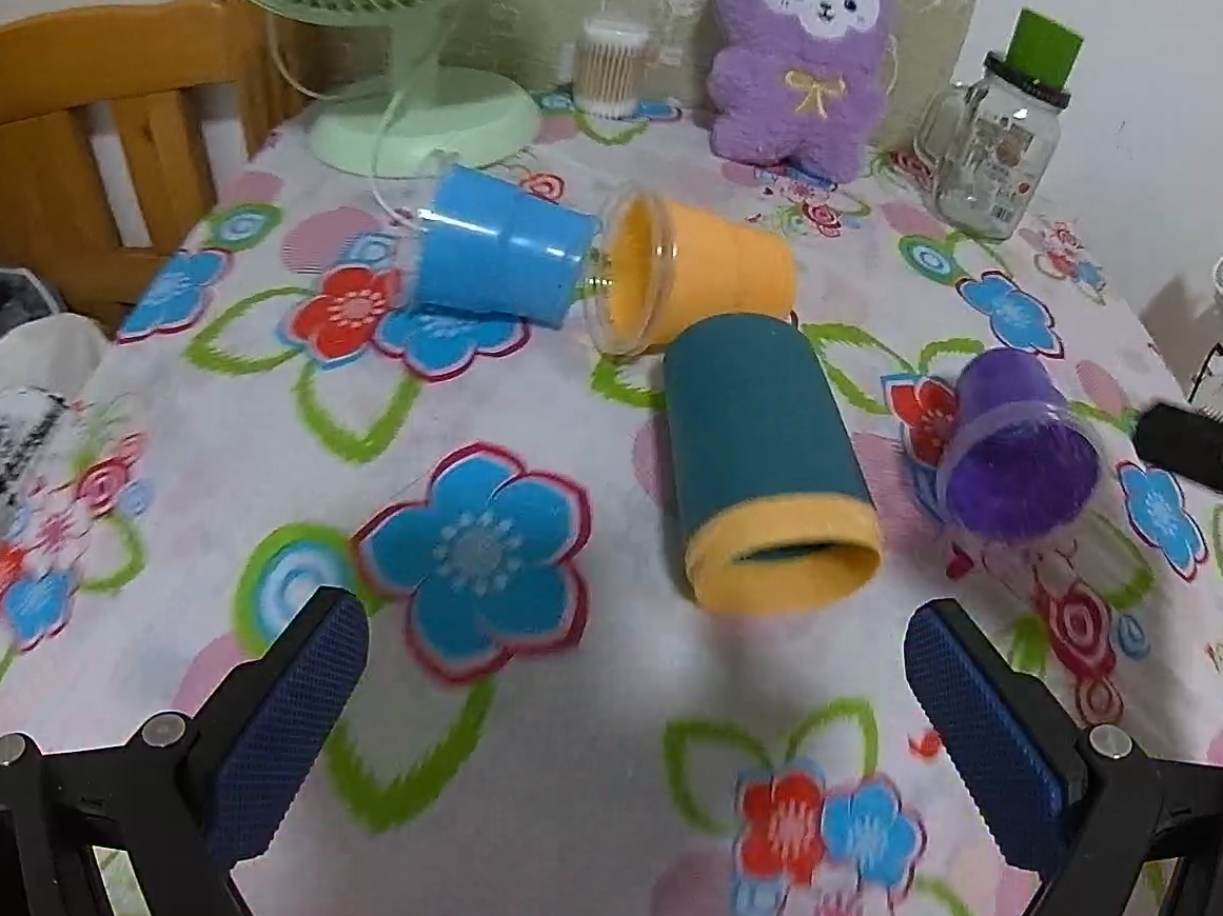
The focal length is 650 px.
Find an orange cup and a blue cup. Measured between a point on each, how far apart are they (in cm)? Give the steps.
Orange cup: at (695, 283), depth ≈ 26.2 cm
Blue cup: at (500, 257), depth ≈ 27.0 cm
Offset in the image plane ≈ 8.4 cm
Depth offset = 27.0 - 26.2 = 0.8 cm
Distance = sqrt(offset in the image plane^2 + depth offset^2) = sqrt(8.4^2 + 0.8^2) = 8.4 cm
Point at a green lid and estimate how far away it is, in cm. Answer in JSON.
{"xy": [1044, 50], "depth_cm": 34.0}
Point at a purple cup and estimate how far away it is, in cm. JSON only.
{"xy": [1017, 457], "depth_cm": 26.8}
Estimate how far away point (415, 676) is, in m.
0.190
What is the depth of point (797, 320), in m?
0.341
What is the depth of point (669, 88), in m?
0.516
